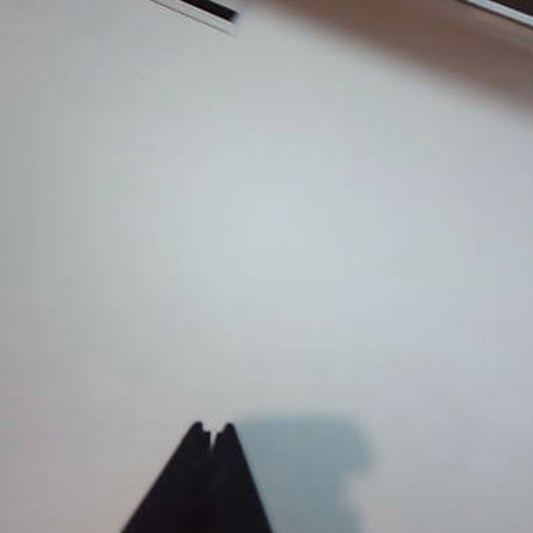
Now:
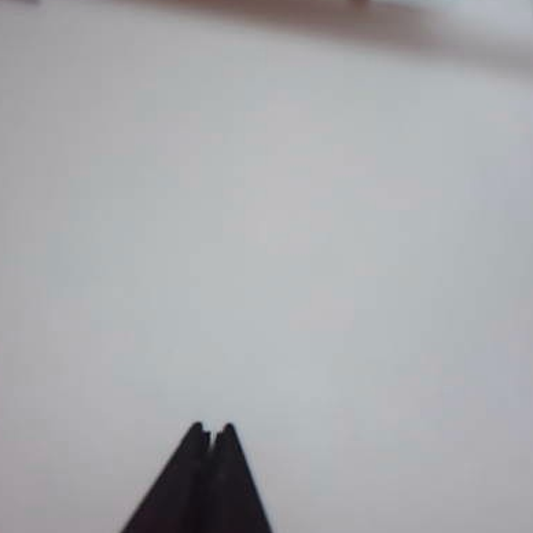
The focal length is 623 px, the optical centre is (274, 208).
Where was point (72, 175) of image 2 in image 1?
[249, 266]
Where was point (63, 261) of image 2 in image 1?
[236, 375]
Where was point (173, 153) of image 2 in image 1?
[346, 253]
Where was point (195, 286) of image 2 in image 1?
[350, 429]
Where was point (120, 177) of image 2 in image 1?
[293, 277]
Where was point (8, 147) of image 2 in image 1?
[194, 221]
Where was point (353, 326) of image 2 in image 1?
[492, 509]
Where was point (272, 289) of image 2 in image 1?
[421, 448]
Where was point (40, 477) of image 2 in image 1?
out of view
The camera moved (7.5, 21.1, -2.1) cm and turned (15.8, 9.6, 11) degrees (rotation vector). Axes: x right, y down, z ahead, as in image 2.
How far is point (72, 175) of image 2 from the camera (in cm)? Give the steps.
Match in image 1: (249, 266)
Lens distortion: small
Without the rotation = (249, 266) rotated by (-15.8, -9.6, -11) degrees = (168, 466)
Parallax in y = 466 − 175 = 291 px
Pixels from centre = 466 − 208 = 258 px
Depth = (focal length × move down − pixels from centre × move ahead) / parallax = (623 × 21.1 − 258 × (-2.1)) / 291 = (13145.3 − (-541.8)) / 291 = 13687.1 / 291 = 47.0 cm
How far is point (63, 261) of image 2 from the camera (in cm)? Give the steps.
Match in image 1: (236, 375)
Lens distortion: small
Without the rotation = (236, 375) rotated by (-15.8, -9.6, -11) degrees = (174, 601)
Parallax in y = 601 − 261 = 340 px
Pixels from centre = 601 − 208 = 393 px
Depth = (focal length × move down − pixels from centre × move ahead) / parallax = (623 × 21.1 − 393 × (-2.1)) / 340 = (13145.3 − (-825.3)) / 340 = 13970.6 / 340 = 41.1 cm
